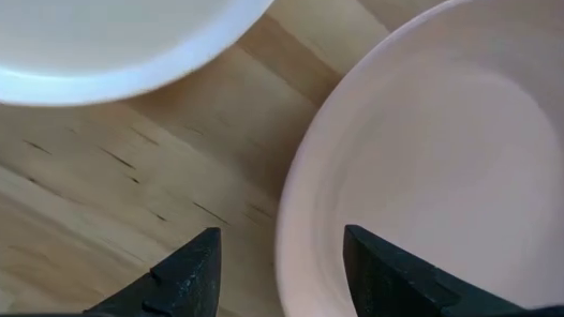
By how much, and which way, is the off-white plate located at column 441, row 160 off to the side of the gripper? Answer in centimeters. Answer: Right 8.4cm.
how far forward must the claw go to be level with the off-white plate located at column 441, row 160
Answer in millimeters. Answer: ~70mm.
